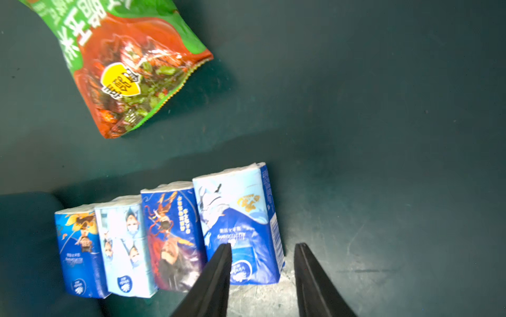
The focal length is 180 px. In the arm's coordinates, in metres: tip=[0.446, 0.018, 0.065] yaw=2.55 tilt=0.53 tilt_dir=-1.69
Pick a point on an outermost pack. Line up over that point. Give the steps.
Outermost pack: pixel (241, 219)
Going straight down, the gripper lands at: (265, 239)
Offset right in the image: about -0.016 m
Offset up in the image: about 0.012 m
Image right, in the arm's axes = (cos(yaw), sin(yaw)) = (cos(2.55), sin(2.55)) = (-0.830, 0.558)
Image up, in the arm's axes = (-sin(yaw), cos(yaw)) = (-0.558, -0.830)
Move = offset right * image right + offset up * image up = -0.016 * (-0.830, 0.558) + 0.012 * (-0.558, -0.830) = (0.007, -0.019) m
Target = tip + move = (0.446, 0.018) + (0.007, -0.019) = (0.453, -0.001) m
Distance to move = sqrt(0.007^2 + (-0.019)^2) = 0.02025 m
Already lined up (within 0.02 m)? 0.02025 >= 0.02, so no
